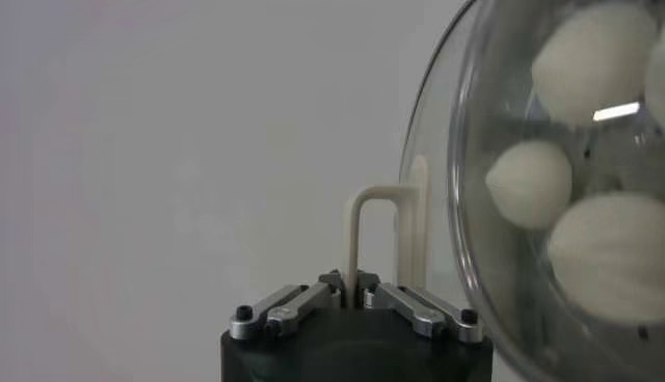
Q: What's the camera depth reading for the point at (2,230)? Round it. Say it as you would aloud.
A: Fifty-two centimetres
Q: For this image, determine the depth of the point at (297,88). Round it. Say it as you would aloud.
A: Fifty-three centimetres
Q: From where this photo was taken, how far away is the point at (165,249)? Round it. Say it as you would aloud.
A: Fifty-one centimetres
Q: What distance separates the point at (131,178) from the camera? Round it. Say it as you would aloud.
A: Fifty-two centimetres
Q: Work out how far the point at (143,163) is from the point at (297,88). Round it. Say it as you would aloud.
A: Twenty-six centimetres
